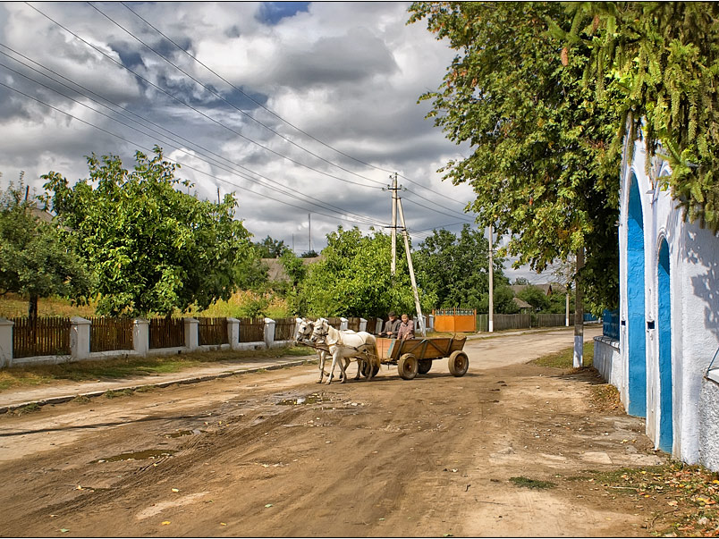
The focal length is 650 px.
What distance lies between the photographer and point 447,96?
60.9ft

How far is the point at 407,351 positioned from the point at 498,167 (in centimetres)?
545

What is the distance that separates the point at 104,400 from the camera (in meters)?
14.3

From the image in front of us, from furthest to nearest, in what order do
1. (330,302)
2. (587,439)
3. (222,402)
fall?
(330,302)
(222,402)
(587,439)

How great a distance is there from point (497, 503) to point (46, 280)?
1371 cm

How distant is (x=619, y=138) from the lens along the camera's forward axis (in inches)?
261

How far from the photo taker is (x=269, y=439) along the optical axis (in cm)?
942

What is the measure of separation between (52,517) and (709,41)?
706 centimetres

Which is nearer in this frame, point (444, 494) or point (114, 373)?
point (444, 494)

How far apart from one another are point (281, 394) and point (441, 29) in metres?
10.7

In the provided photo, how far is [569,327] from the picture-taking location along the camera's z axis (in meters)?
70.2

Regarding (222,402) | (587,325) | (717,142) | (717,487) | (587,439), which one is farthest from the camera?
(587,325)

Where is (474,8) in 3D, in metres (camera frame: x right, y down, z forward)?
(2.97, -6.73, 16.71)

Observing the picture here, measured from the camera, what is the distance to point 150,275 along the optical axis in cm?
2249

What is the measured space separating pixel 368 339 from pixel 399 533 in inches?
473

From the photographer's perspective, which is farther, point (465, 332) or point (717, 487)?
point (465, 332)

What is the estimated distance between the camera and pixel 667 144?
18.9 feet

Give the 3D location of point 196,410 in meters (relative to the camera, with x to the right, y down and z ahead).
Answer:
(-3.07, 2.66, 12.34)

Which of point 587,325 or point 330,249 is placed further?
point 587,325

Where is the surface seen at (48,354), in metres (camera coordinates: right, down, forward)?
(-8.60, 2.35, 18.23)

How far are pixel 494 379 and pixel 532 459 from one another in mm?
10150

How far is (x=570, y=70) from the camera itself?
1556 cm

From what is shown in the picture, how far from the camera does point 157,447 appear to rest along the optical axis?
892cm
